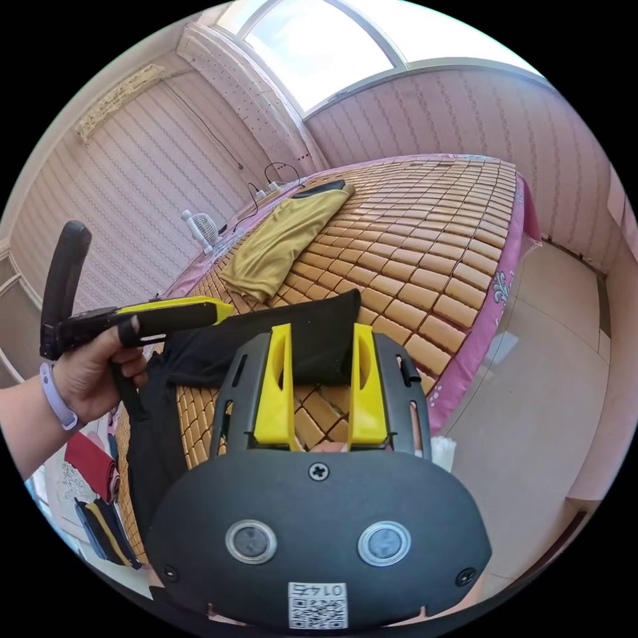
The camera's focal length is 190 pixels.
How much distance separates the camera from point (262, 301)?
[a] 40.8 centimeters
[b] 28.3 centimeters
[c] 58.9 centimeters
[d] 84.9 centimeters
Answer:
[a]
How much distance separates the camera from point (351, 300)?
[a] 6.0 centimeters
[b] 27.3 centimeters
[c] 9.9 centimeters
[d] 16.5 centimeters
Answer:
[b]
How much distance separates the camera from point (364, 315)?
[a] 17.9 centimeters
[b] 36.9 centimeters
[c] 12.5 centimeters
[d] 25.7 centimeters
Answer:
[d]
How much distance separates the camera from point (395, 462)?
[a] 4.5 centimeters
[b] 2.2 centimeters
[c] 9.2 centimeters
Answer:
[a]
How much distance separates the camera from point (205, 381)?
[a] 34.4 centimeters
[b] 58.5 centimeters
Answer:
[a]
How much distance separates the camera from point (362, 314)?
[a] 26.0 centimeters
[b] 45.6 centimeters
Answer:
[a]
